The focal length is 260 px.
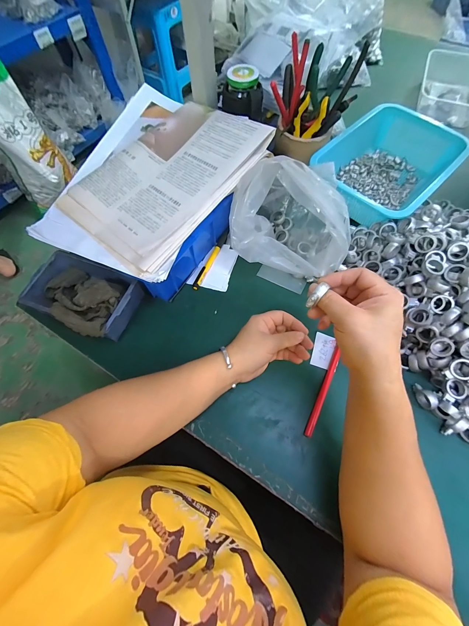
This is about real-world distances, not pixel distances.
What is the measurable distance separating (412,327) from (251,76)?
1.430 feet

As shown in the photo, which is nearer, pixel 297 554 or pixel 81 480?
pixel 81 480

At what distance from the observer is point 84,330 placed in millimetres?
356

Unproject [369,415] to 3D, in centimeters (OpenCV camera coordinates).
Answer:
(12.5, 9.5, 24.0)

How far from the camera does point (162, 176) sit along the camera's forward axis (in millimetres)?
387

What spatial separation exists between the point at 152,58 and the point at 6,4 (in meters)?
0.896

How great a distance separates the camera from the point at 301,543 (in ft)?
1.218

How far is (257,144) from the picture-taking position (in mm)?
361

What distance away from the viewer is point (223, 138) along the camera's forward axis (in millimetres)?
386

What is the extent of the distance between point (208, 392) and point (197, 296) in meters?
0.165

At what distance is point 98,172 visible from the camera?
0.392m

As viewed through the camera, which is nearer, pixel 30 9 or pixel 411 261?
pixel 411 261

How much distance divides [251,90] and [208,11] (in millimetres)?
100

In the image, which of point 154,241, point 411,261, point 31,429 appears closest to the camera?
point 31,429

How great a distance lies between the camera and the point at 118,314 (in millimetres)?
363

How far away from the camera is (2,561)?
0.442 ft

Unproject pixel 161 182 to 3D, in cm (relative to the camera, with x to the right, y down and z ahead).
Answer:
(-10.8, -19.2, 38.3)

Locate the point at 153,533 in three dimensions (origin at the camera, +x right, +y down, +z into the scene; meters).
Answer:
(-0.066, 0.179, 0.210)

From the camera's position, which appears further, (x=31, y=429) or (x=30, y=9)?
(x=30, y=9)

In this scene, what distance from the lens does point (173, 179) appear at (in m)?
0.381

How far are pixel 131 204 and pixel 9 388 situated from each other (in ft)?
4.253

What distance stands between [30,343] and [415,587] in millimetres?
1489

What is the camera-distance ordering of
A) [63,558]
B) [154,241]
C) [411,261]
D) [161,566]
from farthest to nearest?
[411,261], [154,241], [161,566], [63,558]
